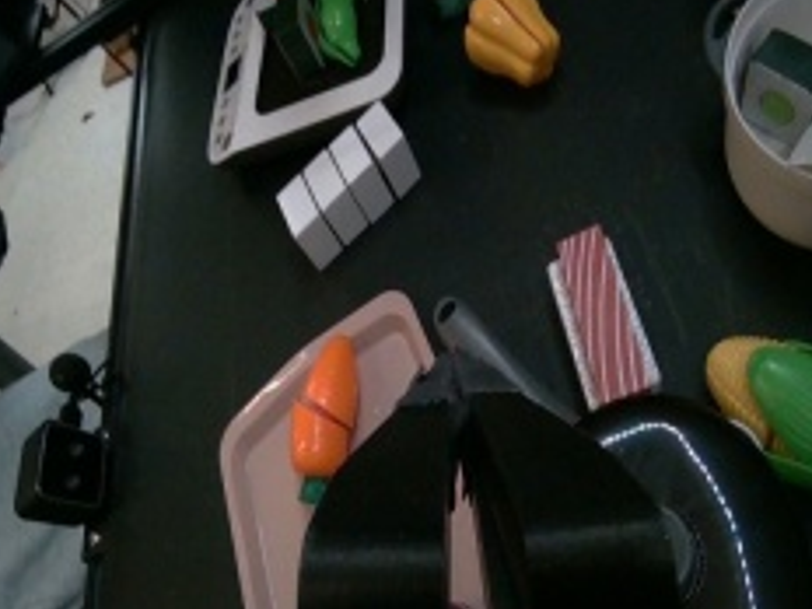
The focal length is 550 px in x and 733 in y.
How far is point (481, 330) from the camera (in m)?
0.309
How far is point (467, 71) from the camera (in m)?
0.444
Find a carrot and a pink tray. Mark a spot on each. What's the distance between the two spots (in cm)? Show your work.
Carrot: at (323, 411), depth: about 33.1 cm
Pink tray: at (267, 498), depth: about 35.9 cm
Offset in the image plane: about 6.3 cm
Depth offset = 35.9 - 33.1 = 2.8 cm
Total distance = sqrt(offset in the image plane^2 + depth offset^2) = sqrt(6.3^2 + 2.8^2) = 6.9 cm
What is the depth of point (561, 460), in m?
0.089
